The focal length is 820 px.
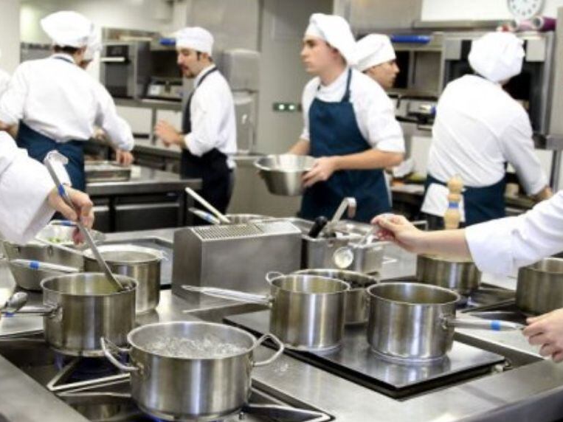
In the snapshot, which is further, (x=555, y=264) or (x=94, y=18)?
(x=94, y=18)

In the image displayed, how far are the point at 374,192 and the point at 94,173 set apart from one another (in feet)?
4.59

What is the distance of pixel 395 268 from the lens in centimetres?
217

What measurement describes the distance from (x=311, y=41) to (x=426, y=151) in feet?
6.36

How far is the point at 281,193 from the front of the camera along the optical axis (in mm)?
2762

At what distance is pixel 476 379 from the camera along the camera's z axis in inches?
54.8

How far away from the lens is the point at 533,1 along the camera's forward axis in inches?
175

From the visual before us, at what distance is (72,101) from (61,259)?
1.80 metres

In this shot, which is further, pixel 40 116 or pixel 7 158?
pixel 40 116

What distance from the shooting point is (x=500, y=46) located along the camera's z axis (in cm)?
313

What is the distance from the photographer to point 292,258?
1.92m

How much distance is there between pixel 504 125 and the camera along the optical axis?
120 inches

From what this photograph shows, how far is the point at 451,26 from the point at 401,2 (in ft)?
1.71

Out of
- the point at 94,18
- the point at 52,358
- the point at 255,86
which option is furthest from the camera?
the point at 94,18

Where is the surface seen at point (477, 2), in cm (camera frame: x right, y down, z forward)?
(114, -121, 477)

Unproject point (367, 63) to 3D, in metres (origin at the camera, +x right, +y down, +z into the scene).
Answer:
(0.40, -0.70, 3.87)

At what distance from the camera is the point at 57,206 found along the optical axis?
62.9 inches

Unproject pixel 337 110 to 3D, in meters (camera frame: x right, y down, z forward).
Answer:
(0.21, -0.38, 3.08)

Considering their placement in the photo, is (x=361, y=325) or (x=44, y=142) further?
(x=44, y=142)

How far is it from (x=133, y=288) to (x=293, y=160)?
67.8 inches

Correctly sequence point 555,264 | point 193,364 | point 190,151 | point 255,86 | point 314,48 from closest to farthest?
point 193,364 < point 555,264 < point 314,48 < point 190,151 < point 255,86

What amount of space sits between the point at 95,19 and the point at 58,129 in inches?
189

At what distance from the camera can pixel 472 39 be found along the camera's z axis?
3982 mm
